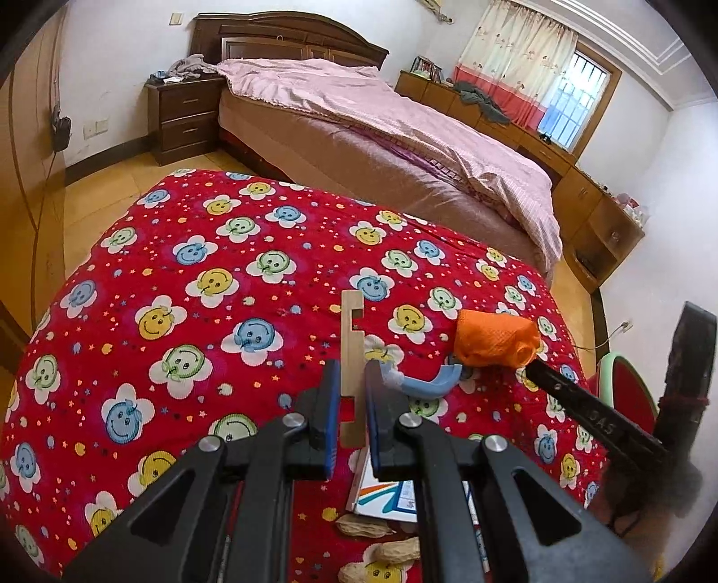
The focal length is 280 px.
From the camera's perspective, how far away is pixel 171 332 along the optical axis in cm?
15.7

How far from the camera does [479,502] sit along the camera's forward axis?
52 millimetres

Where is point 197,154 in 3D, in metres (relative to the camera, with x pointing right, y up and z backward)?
(-0.998, 0.890, -1.357)

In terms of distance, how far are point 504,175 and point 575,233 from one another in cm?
217.1

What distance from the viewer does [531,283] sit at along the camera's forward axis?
0.344m

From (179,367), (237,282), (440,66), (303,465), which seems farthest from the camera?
(440,66)

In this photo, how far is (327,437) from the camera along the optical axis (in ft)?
0.226

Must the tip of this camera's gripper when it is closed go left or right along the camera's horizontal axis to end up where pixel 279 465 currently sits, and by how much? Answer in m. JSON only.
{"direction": "left", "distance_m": 0.018}

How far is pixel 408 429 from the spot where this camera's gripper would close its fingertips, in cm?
6.1

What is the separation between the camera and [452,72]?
2.484m

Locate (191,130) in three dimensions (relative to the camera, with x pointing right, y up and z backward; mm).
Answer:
(-976, 989, -1203)

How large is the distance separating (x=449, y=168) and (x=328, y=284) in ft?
2.616

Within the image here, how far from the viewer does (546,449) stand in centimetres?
17.4

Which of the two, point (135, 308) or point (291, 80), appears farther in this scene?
point (291, 80)

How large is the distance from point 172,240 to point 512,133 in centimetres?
328.4

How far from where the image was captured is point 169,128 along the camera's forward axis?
1077 mm

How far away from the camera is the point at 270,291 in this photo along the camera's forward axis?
8.16 inches

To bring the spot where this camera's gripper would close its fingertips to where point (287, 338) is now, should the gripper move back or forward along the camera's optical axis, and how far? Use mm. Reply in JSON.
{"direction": "forward", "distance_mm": 54}

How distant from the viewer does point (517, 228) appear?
739 mm

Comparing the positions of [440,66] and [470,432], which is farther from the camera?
[440,66]

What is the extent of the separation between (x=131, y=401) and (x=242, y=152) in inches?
61.56

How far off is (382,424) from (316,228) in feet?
0.757

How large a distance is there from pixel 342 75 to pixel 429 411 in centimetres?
234.9

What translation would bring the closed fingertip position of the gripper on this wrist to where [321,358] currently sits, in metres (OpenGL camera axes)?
(-0.023, -0.007, -0.051)

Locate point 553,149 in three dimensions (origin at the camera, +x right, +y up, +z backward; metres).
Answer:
(2.152, 1.600, -2.102)

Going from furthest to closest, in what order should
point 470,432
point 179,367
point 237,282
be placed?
point 237,282 > point 470,432 > point 179,367
